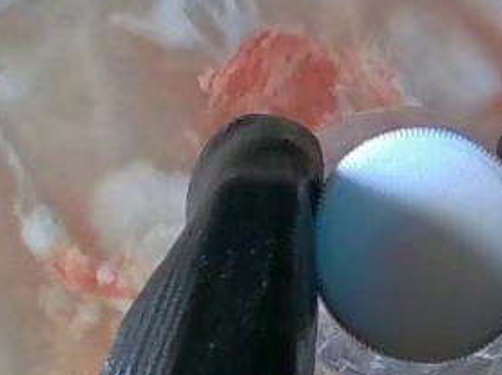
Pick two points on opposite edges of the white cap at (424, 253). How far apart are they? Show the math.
True size ≈ 2.7 cm
Edge pixels: (424, 129), (424, 361)
Apparent size = 361 − 129 = 232 px
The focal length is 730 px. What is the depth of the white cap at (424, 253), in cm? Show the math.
Distance from the camera = focal length × true size ÷ apparent size = 730 × 2.7 ÷ 232 = 8.5 cm
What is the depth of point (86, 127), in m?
0.231
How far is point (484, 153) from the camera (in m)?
0.087
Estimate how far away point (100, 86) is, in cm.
23.4
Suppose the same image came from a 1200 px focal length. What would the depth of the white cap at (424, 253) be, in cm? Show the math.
Distance from the camera = focal length × true size ÷ apparent size = 1200 × 2.7 ÷ 232 = 14.0 cm
